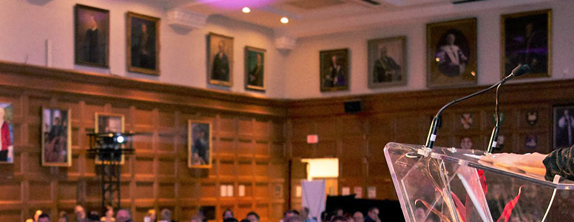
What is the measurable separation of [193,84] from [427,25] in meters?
5.37

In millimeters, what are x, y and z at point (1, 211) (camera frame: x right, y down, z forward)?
(-4898, 1722, 13585)

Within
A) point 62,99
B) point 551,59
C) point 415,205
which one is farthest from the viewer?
point 551,59

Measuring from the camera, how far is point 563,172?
187 centimetres

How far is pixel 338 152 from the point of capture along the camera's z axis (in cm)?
1999

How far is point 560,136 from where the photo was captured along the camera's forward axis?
17.8 m

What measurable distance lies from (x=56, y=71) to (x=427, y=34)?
8.54 metres

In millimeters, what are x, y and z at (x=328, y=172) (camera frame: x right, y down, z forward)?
(1005, 1507, 20517)

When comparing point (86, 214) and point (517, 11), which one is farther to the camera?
point (517, 11)

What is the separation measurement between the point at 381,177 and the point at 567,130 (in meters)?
3.96

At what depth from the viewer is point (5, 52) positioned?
45.1ft

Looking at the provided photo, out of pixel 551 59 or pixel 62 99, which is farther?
pixel 551 59

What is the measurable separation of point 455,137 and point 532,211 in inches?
673

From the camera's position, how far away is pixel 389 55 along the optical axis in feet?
63.9

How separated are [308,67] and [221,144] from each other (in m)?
3.34

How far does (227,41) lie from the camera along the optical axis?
743 inches

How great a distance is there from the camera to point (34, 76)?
14.2 meters

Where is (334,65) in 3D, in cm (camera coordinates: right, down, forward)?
(109, -108, 2018)

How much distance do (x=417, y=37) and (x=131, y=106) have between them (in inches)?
270

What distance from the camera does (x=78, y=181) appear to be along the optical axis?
15.1 metres

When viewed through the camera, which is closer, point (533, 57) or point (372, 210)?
point (372, 210)

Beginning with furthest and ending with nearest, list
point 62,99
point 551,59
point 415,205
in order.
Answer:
point 551,59, point 62,99, point 415,205

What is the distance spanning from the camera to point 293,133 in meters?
20.8
